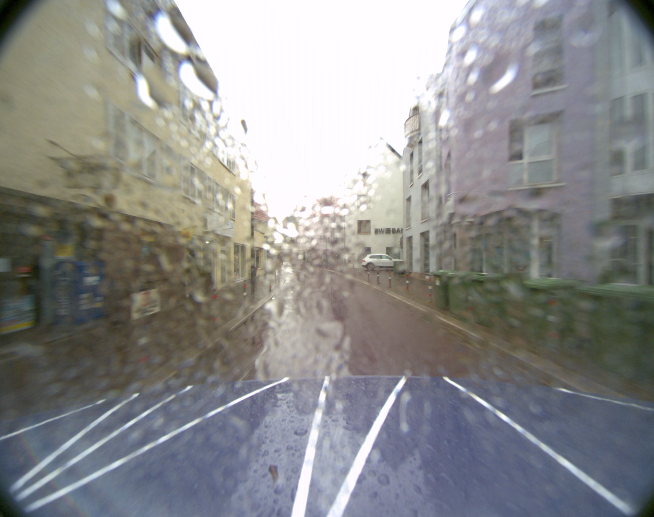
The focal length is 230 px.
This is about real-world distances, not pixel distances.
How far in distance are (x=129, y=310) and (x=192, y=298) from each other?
2955 millimetres

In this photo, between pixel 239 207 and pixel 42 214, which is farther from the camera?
pixel 239 207

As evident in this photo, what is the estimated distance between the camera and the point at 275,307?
8081mm

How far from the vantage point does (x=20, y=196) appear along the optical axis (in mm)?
3776

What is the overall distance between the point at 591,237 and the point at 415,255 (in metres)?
8.60

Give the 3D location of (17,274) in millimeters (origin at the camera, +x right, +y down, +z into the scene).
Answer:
(-5706, 245, 4219)

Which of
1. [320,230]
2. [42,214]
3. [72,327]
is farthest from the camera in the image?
[320,230]

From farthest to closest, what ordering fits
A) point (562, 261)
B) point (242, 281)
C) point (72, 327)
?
point (242, 281) → point (562, 261) → point (72, 327)

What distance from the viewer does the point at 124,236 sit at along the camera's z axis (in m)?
5.77

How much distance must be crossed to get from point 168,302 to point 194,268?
138 centimetres

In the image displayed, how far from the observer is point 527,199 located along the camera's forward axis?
7.08 meters

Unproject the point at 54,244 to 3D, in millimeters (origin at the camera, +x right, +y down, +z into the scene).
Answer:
(-5486, -325, 4603)

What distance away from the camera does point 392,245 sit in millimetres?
27085

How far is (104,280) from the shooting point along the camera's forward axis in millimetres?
5201

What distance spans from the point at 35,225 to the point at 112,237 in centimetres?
144

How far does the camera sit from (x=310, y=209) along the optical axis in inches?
1805

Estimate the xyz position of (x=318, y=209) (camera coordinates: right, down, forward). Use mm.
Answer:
(-1716, -8876, 39570)

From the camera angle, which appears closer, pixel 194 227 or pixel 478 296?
pixel 478 296

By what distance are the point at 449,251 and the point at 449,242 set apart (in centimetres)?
42

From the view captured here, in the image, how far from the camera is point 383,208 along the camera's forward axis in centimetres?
2723

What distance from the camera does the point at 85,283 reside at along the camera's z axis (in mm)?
4649

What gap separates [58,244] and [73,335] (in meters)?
1.85

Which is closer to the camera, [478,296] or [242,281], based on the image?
[478,296]
